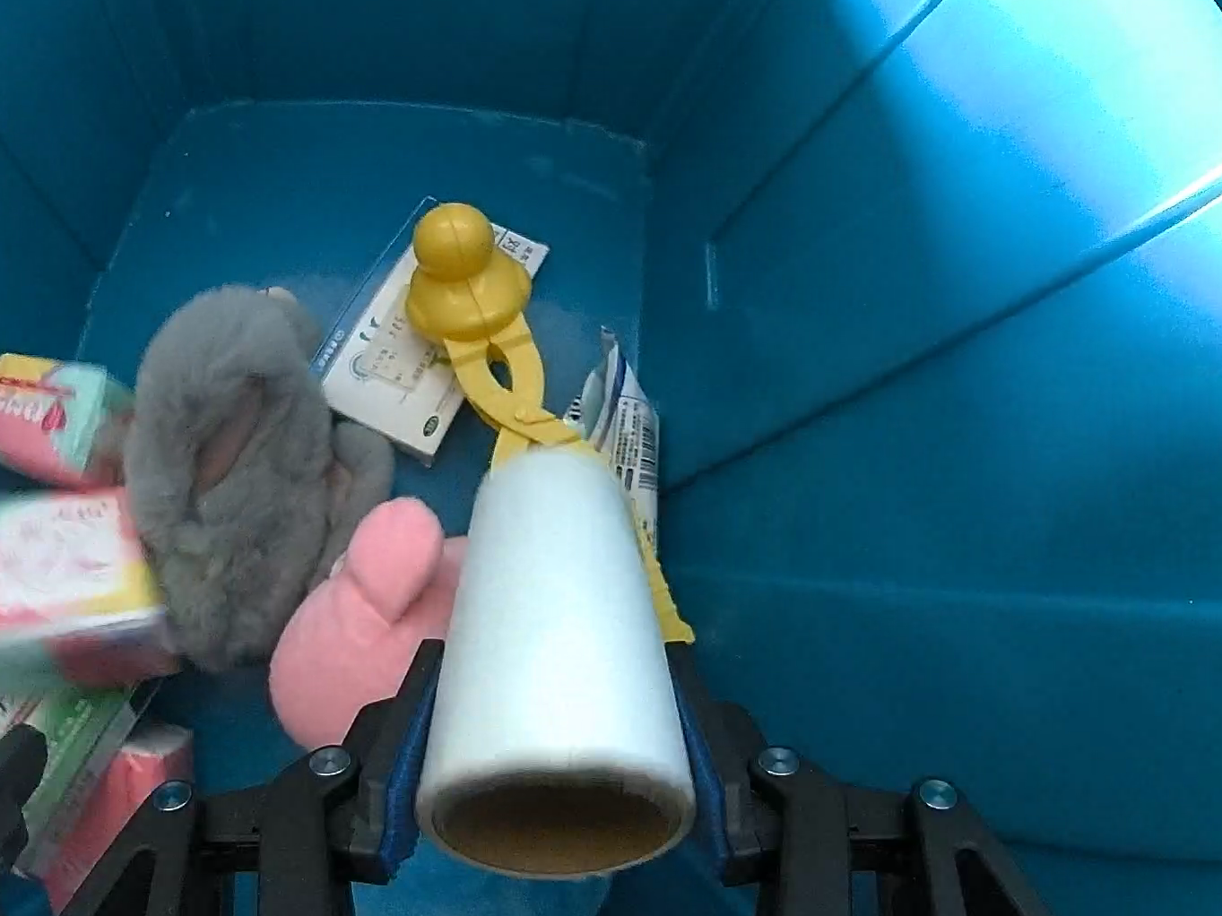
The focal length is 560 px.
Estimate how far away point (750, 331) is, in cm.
17.1
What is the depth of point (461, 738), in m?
0.083
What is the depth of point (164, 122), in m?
0.220
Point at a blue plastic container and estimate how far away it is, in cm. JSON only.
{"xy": [917, 195], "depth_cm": 9.6}
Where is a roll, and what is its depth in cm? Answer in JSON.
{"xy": [554, 766], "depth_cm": 7.6}
